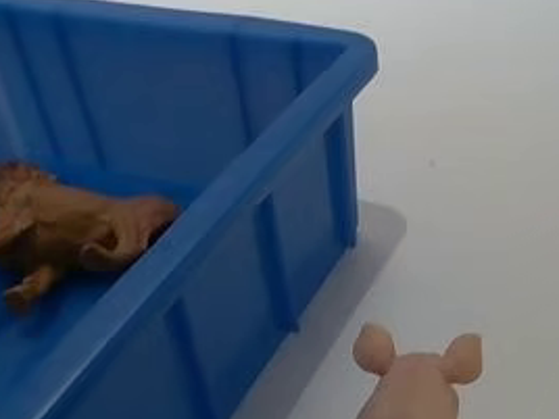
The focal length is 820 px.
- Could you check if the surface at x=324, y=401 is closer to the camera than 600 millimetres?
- yes
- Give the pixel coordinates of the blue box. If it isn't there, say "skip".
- x=322, y=53
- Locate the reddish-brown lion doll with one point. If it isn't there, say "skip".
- x=51, y=215
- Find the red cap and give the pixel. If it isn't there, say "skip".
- skip
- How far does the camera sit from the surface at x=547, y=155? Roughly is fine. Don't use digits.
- three hundred thirty-nine millimetres
